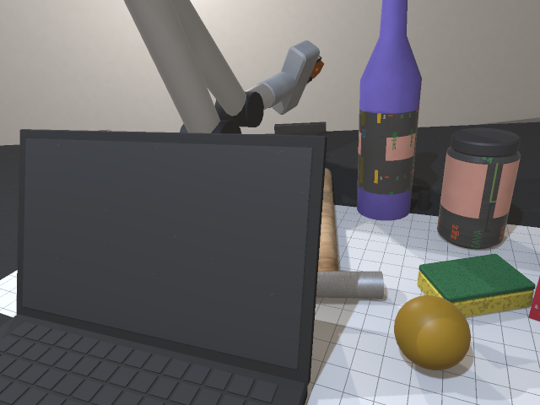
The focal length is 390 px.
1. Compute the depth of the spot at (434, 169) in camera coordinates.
Somewhere near 70.6 centimetres.
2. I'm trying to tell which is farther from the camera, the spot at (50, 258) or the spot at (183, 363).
I think the spot at (50, 258).
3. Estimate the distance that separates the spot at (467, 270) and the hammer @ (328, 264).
Close to 13.6 centimetres.
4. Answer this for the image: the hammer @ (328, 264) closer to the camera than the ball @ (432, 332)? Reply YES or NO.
NO
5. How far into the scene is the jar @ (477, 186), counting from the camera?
It's about 42.5 centimetres away.
